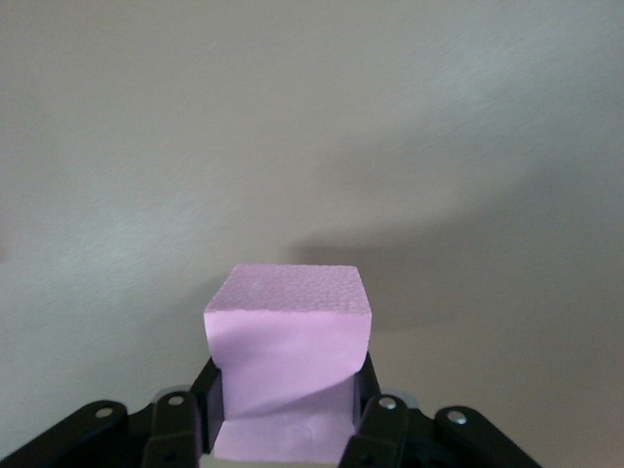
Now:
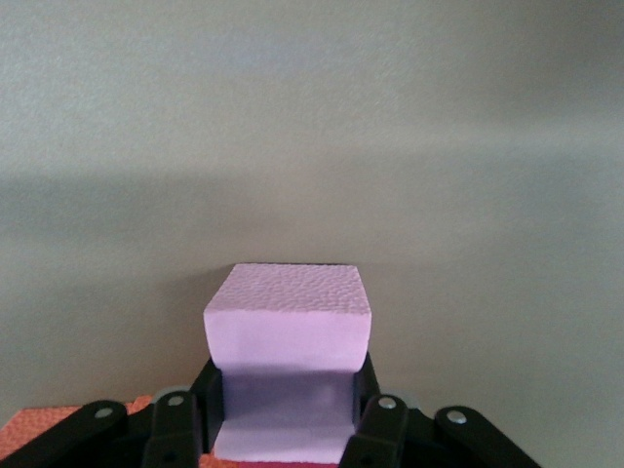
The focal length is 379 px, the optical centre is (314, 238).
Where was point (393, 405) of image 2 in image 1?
on the gripper
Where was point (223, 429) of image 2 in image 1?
moved
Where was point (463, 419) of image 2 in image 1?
on the gripper
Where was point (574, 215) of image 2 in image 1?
out of view
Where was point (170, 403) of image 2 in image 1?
on the gripper
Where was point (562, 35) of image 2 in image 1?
out of view
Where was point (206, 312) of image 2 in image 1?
moved
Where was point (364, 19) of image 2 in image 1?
out of view
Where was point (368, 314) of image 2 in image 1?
moved
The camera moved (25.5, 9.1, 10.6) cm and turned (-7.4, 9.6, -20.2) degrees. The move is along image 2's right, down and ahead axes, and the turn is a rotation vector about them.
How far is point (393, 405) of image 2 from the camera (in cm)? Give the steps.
Match in image 1: it moves with the camera, so can't triangulate
Estimated depth ≈ 11.4 cm
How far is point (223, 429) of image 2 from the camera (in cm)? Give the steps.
Match in image 1: it moved, so can't triangulate
Estimated depth ≈ 14.1 cm
